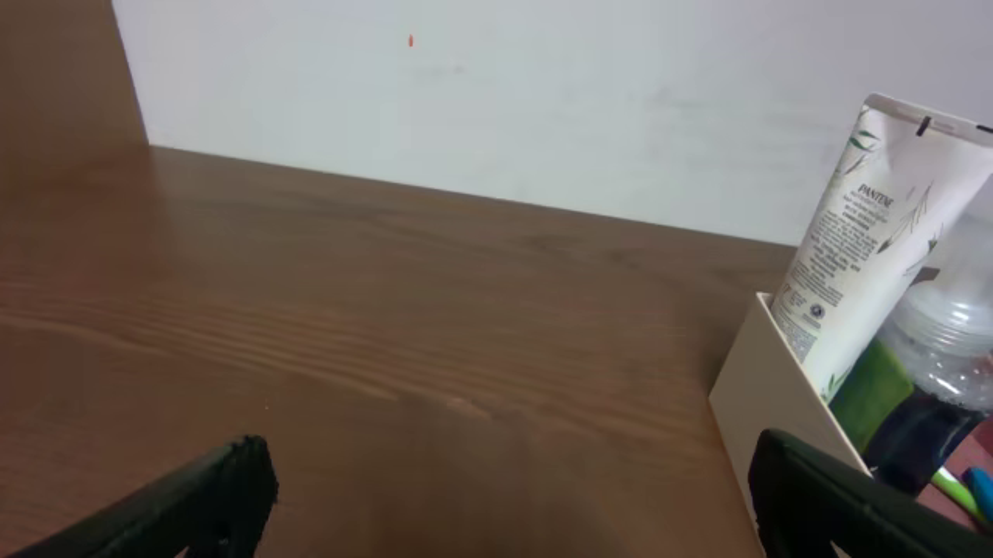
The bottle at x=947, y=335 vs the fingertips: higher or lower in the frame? higher
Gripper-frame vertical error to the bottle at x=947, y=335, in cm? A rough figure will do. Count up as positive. -6
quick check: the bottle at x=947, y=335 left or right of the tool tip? right
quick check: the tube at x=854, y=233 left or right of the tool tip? right
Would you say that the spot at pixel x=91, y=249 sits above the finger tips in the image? yes
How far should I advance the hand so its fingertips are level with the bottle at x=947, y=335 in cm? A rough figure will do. 14
